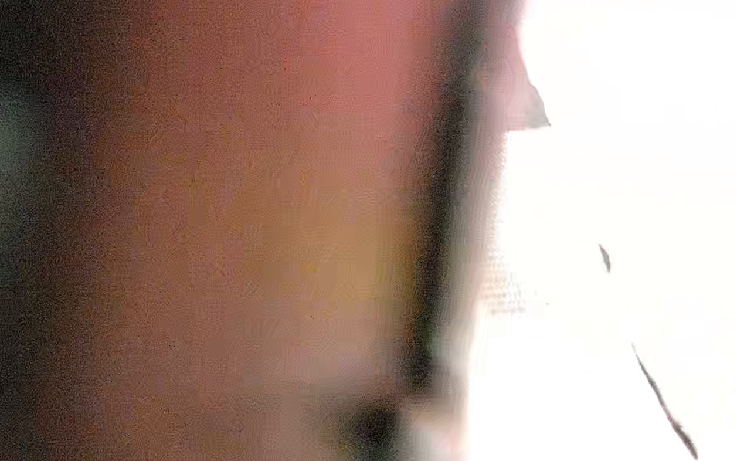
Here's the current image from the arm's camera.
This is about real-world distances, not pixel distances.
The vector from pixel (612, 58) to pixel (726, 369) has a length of 17 centimetres.
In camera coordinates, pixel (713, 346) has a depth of 20 centimetres.
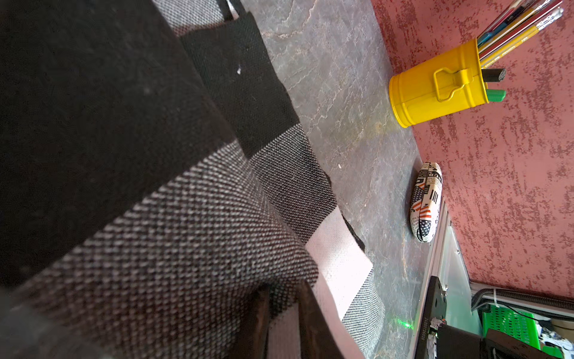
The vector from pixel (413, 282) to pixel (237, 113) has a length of 36 centimetres.
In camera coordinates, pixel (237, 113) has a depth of 14 centimetres.
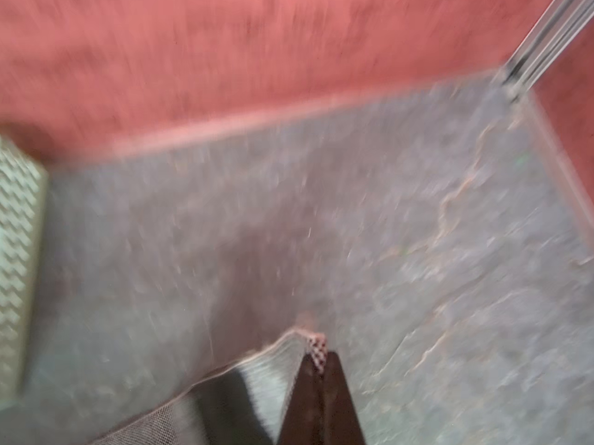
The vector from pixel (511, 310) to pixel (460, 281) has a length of 6 centimetres.
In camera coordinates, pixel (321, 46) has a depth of 32 centimetres.
